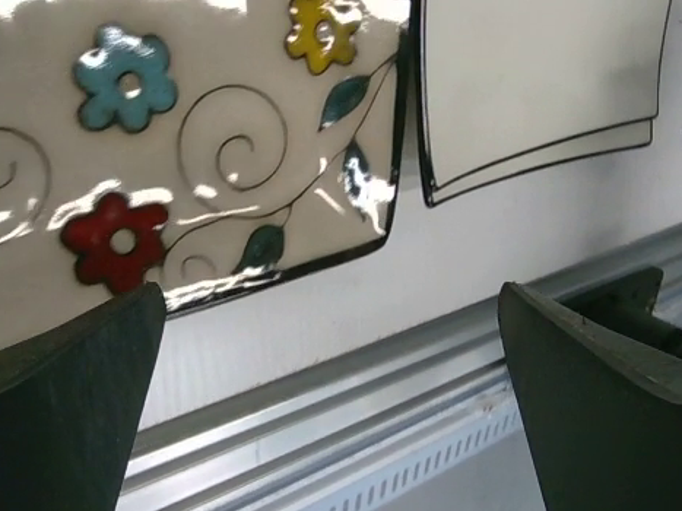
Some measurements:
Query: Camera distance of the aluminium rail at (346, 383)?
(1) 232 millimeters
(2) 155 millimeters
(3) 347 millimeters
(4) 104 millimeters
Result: 3
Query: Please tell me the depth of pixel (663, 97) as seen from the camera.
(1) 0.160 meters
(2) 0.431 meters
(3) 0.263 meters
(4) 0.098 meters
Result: 2
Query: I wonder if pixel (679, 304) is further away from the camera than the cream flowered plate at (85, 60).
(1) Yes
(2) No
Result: 1
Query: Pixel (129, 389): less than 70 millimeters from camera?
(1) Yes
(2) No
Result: 2
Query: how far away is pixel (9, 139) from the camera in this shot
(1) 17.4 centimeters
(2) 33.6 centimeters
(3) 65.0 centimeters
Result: 1
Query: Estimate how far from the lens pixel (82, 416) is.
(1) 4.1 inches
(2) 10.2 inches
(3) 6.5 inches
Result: 1
